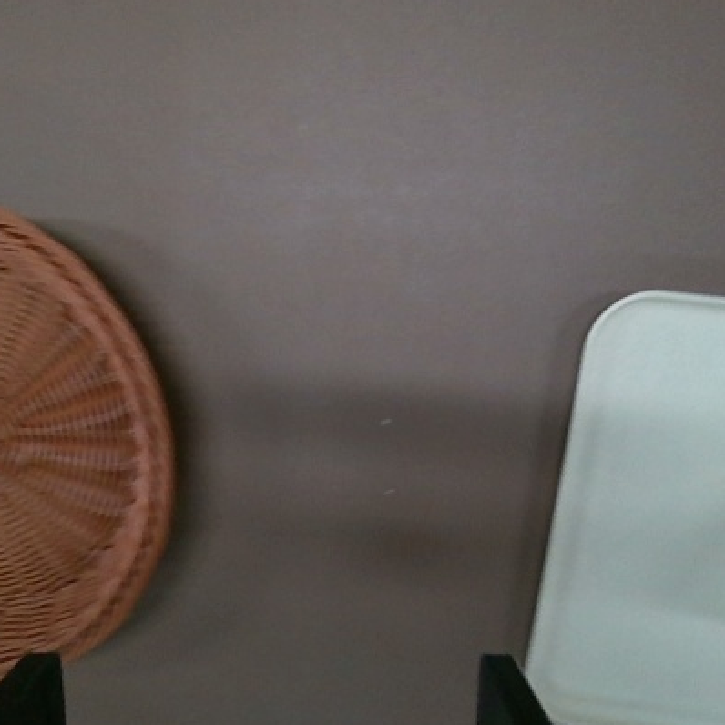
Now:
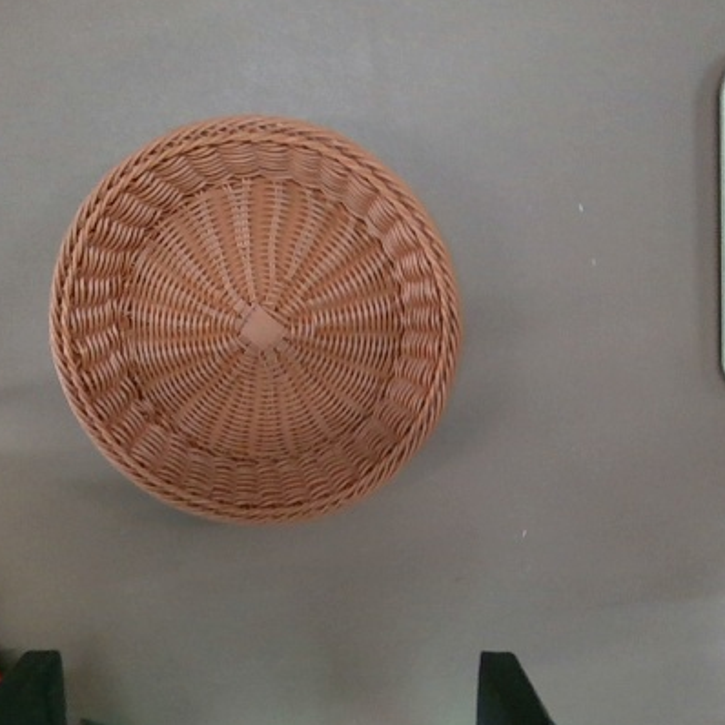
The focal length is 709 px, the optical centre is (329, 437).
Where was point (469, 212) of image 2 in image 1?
[247, 384]
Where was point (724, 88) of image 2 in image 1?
[592, 333]
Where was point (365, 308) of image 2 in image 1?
[90, 458]
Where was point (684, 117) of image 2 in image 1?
[537, 354]
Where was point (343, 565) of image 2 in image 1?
out of view
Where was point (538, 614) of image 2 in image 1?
out of view
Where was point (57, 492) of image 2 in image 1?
out of view
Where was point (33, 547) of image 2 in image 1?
out of view
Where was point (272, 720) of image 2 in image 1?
out of view
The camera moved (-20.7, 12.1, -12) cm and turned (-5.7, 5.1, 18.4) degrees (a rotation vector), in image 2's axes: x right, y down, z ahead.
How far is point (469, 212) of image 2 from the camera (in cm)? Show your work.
Match in image 1: (247, 384)
Lens distortion: small
Without the rotation = (247, 384) rotated by (5.7, -5.1, -18.4) degrees = (158, 352)
Shift in x = 158 - 469 = -311 px
Pixels from centre = 158 - 329 = -171 px
Depth = (focal length * move right - pixels from centre * move ahead) / shift = (709 * (-20.7) - (-171) * (-12)) / (-311) = (-14676.3 - 2052) / (-311) = -16728.3 / (-311) = 53.8 cm
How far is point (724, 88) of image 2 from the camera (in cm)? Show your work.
Match in image 1: (592, 333)
Lens distortion: small
Without the rotation = (592, 333) rotated by (5.7, -5.1, -18.4) degrees = (472, 196)
Shift in x = 472 - 724 = -252 px
Pixels from centre = 472 - 329 = 143 px
Depth = (focal length * move right - pixels from centre * move ahead) / shift = (709 * (-20.7) - 143 * (-12)) / (-252) = (-14676.3 - (-1716)) / (-252) = -12960.3 / (-252) = 51.4 cm
